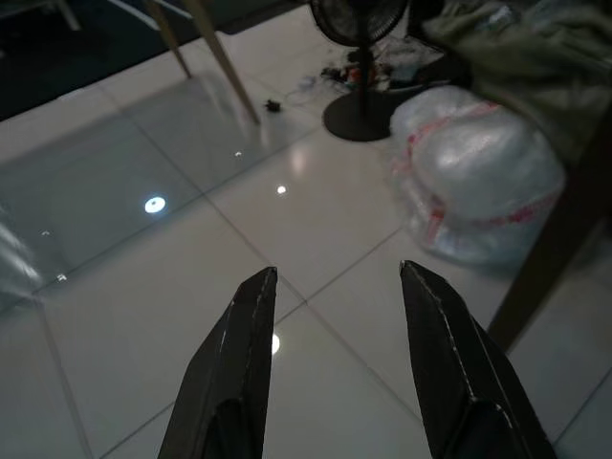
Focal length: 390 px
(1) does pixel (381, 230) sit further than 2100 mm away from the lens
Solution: No.
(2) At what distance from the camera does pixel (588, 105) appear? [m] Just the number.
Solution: 0.838
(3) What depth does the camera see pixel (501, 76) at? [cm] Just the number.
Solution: 95.1
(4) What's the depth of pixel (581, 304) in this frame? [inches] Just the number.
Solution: 35.4
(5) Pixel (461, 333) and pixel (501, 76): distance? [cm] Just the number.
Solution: 105.4
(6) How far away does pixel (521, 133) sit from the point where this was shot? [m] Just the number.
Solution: 0.853
